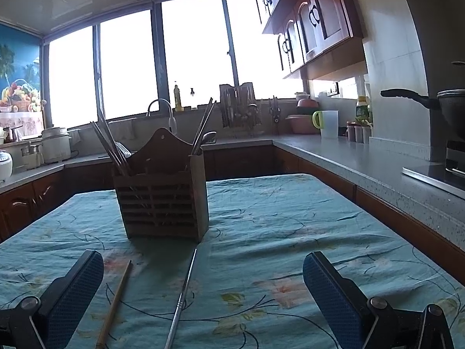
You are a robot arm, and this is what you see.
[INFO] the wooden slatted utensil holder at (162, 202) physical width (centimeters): 15.6
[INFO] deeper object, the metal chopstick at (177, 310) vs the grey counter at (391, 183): grey counter
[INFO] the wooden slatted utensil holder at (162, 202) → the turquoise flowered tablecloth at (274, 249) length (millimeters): 187
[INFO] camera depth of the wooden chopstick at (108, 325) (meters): 0.201
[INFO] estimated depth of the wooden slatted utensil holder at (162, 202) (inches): 14.9
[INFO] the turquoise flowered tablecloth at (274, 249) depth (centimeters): 32.2
